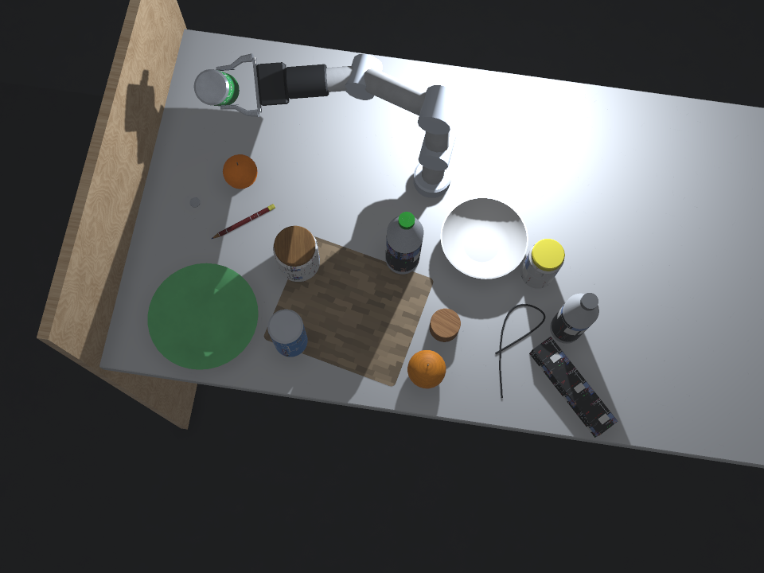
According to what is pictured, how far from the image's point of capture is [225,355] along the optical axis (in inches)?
65.01

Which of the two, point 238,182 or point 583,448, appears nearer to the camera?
point 238,182

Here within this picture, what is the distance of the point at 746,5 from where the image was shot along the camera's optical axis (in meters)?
2.916

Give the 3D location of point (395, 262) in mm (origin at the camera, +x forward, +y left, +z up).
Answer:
(1661, -26, 48)

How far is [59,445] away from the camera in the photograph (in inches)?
96.22

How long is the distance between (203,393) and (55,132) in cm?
100.6

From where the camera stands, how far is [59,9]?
287.6cm

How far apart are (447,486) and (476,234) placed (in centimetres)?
96.4

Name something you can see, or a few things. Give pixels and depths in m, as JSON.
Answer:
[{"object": "bottle", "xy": [403, 243], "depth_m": 1.567}]

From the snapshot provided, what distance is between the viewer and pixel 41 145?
272.5 cm

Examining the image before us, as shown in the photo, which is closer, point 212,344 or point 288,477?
point 212,344

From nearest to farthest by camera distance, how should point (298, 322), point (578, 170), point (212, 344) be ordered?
point (298, 322)
point (212, 344)
point (578, 170)

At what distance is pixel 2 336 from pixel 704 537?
2.137 meters

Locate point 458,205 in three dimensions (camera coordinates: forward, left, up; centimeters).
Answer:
(171.0, -15.4, 16.4)

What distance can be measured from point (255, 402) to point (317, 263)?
0.932 meters

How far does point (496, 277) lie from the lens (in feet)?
5.465

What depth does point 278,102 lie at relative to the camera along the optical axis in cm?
162.5

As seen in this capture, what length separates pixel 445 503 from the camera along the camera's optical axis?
7.906 feet
